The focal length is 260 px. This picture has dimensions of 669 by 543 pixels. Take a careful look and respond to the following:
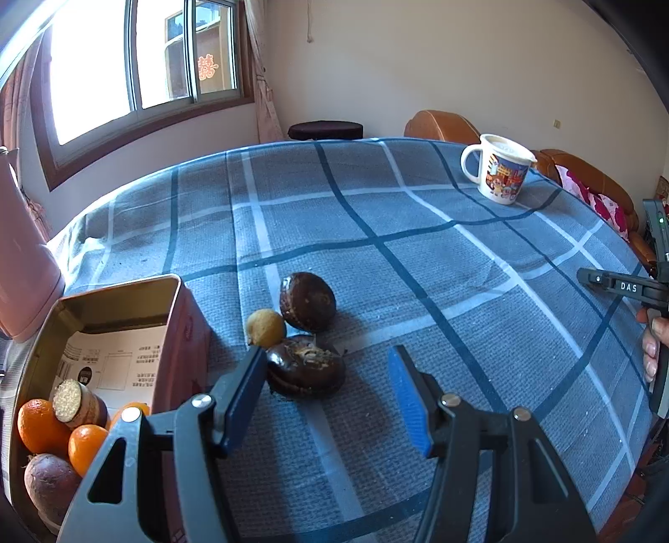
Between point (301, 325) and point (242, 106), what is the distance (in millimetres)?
2222

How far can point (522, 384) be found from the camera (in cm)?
12.8

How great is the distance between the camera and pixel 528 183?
34.0cm

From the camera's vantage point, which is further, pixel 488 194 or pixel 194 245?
pixel 488 194

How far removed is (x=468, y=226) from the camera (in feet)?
0.874

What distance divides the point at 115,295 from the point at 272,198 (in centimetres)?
21.5

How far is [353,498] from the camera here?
92mm

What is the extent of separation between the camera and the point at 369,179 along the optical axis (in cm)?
33.5

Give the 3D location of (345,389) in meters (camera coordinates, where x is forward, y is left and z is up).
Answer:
(0.139, -0.011, -0.060)

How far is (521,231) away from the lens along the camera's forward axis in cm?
27.6

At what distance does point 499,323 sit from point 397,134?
2440 mm

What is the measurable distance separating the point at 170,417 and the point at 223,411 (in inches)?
0.81

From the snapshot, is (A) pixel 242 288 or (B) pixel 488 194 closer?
(A) pixel 242 288

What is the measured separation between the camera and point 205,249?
9.49 inches

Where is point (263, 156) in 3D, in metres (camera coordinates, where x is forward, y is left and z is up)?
(0.313, 0.087, 0.178)

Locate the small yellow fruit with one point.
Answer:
(267,326)

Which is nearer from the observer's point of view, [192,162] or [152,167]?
[192,162]

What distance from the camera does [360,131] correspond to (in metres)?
1.733
